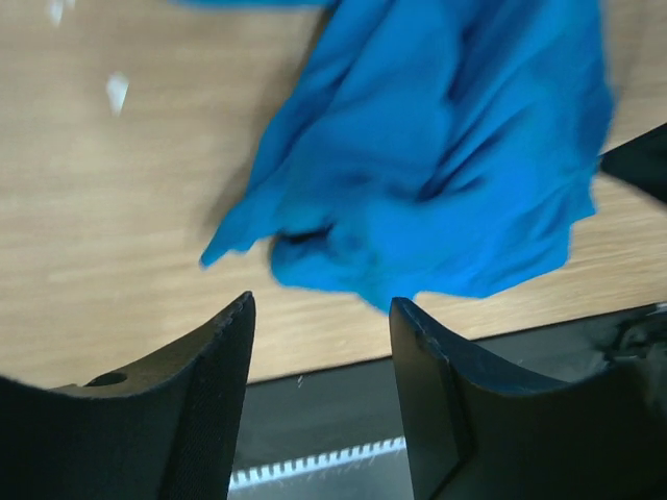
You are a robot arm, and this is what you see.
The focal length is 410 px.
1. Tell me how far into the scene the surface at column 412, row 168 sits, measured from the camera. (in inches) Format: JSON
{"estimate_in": 9.6}
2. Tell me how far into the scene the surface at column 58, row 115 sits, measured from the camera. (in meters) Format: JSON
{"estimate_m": 0.210}
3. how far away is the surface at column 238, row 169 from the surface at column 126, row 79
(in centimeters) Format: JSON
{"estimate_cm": 7.3}
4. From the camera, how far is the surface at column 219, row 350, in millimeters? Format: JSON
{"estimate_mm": 99}
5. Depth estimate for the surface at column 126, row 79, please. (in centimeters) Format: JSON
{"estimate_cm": 21.0}
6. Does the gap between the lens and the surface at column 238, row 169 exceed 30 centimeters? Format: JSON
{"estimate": false}
